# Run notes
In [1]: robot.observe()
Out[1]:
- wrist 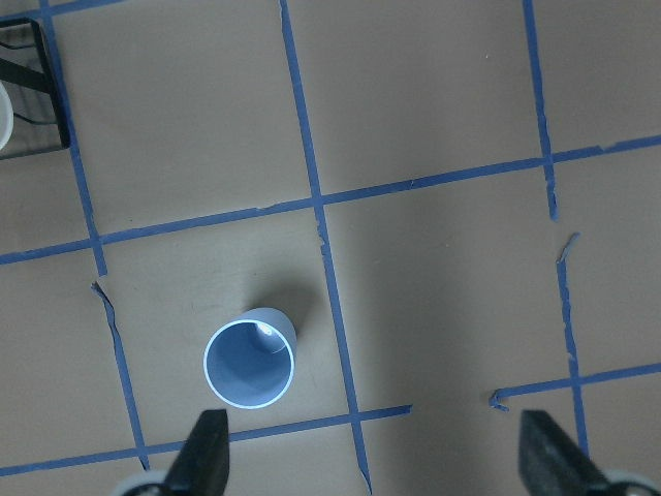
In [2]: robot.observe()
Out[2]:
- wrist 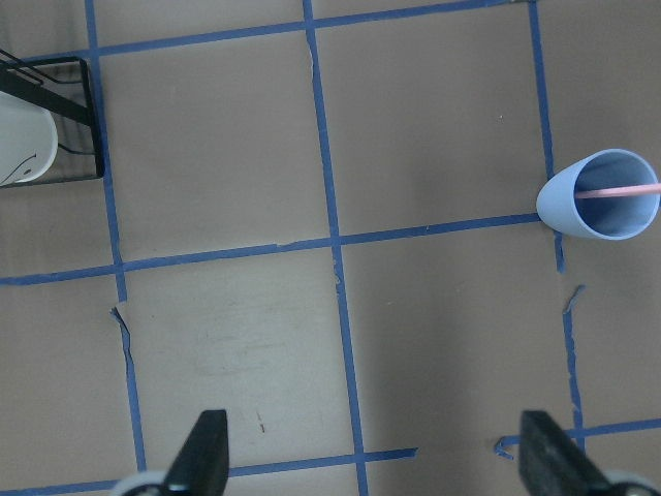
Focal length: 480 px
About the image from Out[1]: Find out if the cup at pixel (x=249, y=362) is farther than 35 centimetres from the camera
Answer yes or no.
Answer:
Yes
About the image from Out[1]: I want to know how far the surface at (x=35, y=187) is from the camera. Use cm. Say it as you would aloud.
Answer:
Fifty-one centimetres
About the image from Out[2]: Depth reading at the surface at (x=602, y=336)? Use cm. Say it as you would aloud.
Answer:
Fifty-two centimetres
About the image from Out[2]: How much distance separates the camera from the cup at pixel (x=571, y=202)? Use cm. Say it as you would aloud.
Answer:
Forty-two centimetres
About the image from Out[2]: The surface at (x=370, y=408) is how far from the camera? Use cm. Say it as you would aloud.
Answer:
Fifty-three centimetres
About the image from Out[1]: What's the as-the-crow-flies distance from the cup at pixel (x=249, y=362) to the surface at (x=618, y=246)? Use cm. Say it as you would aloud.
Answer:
Forty centimetres
